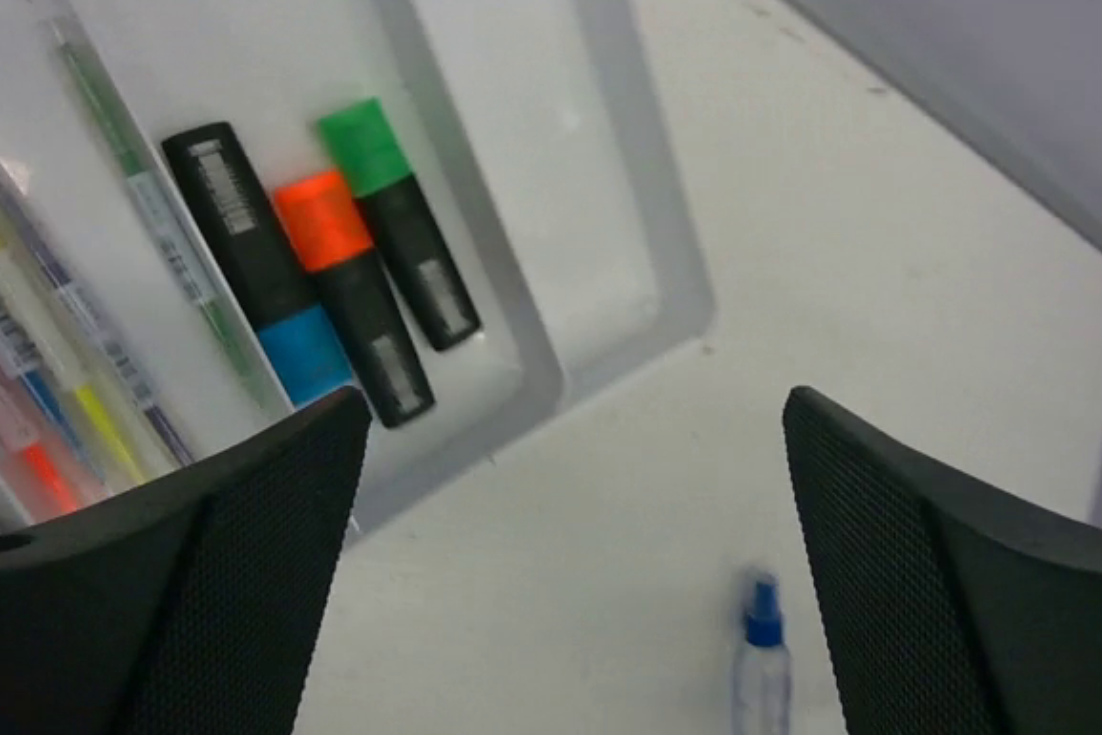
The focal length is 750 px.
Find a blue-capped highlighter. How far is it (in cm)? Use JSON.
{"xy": [216, 176], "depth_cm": 26.1}
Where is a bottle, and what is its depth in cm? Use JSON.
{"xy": [762, 661], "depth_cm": 43.3}
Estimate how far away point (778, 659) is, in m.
0.436
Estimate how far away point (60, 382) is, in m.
0.246
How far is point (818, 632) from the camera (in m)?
0.495
